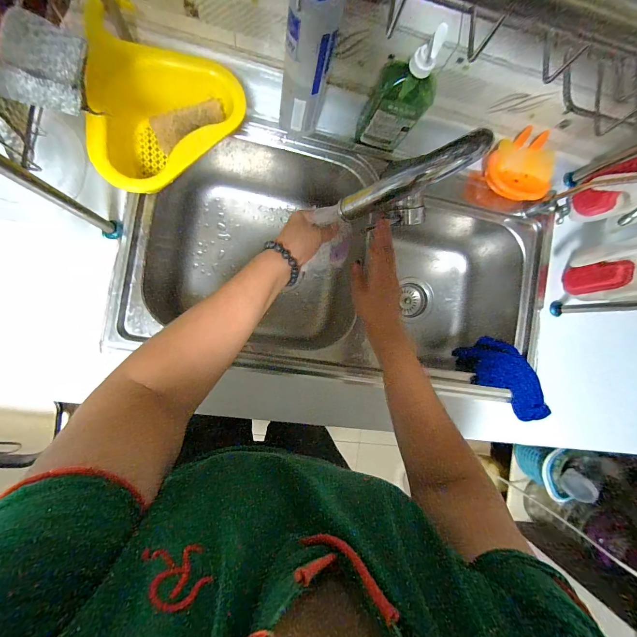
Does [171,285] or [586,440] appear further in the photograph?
[586,440]

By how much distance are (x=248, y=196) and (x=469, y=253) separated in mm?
538

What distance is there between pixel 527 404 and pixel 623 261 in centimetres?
29.0

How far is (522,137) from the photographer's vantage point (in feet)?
1.793

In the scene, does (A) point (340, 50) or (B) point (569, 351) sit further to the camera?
(B) point (569, 351)

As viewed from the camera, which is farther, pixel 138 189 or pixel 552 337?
pixel 552 337

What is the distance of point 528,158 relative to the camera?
561mm

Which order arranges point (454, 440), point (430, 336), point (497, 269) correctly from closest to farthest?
point (454, 440) < point (497, 269) < point (430, 336)

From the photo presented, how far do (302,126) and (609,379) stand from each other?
1060mm

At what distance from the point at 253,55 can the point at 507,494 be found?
4.787 feet

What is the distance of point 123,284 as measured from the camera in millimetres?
473

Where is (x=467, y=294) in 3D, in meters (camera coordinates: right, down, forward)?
(0.365, -0.059, 0.748)

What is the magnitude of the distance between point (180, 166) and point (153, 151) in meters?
0.102

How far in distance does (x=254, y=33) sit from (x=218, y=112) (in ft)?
0.375

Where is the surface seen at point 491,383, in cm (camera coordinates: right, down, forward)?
(35.5, 13.3, 62.7)

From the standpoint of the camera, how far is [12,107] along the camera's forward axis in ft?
0.944

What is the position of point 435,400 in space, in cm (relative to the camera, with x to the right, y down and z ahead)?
(15.7, 11.0, 41.0)

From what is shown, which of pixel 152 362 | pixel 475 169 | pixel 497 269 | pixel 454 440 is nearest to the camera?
pixel 152 362

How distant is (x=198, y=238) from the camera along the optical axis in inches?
26.56

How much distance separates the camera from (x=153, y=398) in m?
0.270

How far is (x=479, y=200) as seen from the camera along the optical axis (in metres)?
0.614

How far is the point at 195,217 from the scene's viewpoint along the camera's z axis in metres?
0.675

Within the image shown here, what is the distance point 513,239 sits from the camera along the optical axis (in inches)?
24.65
